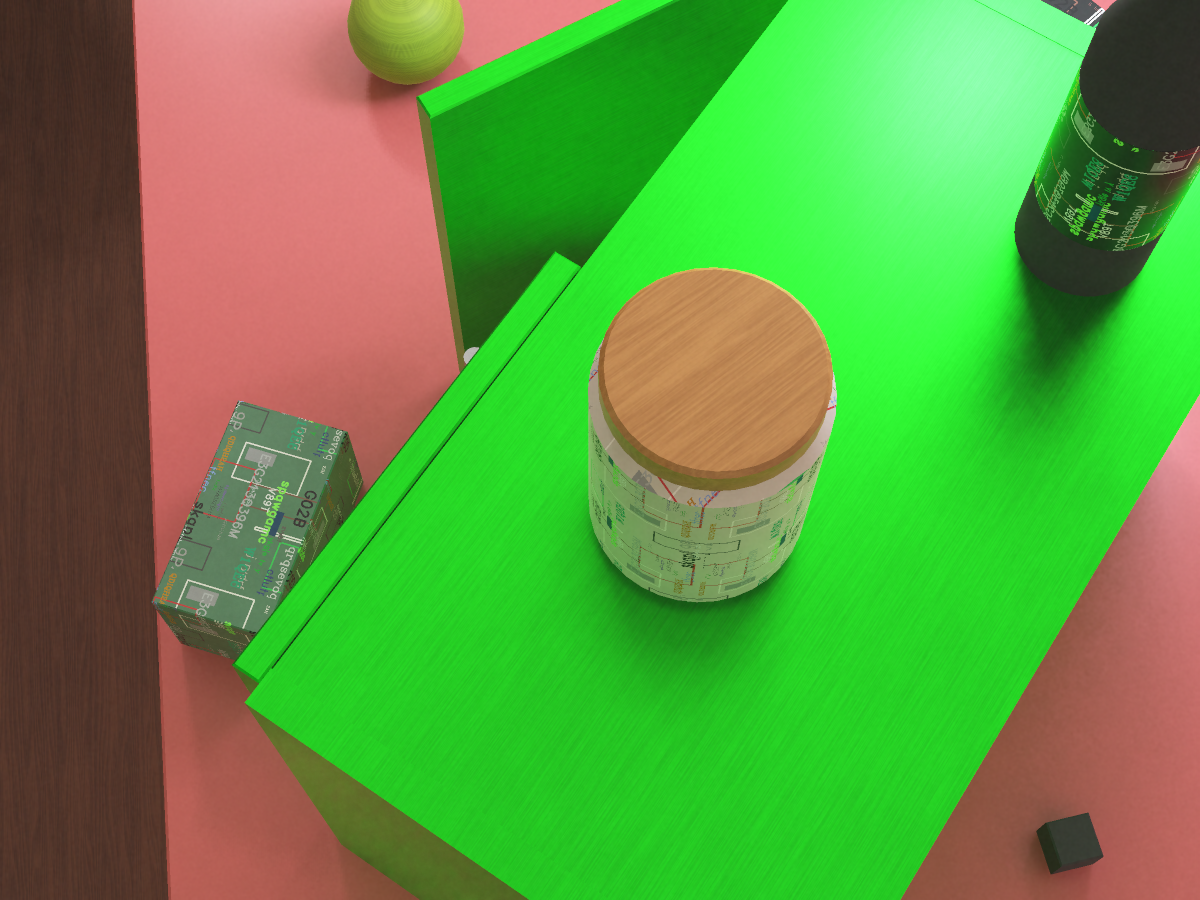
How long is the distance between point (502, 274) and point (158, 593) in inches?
10.02

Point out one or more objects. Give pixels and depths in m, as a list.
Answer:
- cube [1069,843]: 0.947 m
- jar [707,432]: 0.606 m

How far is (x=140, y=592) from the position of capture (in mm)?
1962

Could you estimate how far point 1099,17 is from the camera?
3.813 feet

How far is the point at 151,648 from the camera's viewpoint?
1.94 metres

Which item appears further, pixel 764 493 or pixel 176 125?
pixel 176 125

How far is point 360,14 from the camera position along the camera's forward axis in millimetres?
1119

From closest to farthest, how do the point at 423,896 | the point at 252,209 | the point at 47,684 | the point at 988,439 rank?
1. the point at 988,439
2. the point at 423,896
3. the point at 252,209
4. the point at 47,684

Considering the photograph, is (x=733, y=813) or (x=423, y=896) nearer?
(x=733, y=813)

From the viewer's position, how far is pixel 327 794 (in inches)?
31.38

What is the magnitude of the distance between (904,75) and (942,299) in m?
0.12

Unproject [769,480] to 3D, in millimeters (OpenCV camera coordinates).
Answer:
(59, 11, 616)

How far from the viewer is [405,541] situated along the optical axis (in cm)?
72.8

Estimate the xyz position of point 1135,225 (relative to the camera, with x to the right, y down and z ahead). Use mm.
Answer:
(219, -92, 719)

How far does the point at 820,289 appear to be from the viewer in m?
0.78

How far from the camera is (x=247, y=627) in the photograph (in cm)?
94.0

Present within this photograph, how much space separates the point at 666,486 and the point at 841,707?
143 mm

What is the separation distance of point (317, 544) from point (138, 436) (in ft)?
3.65
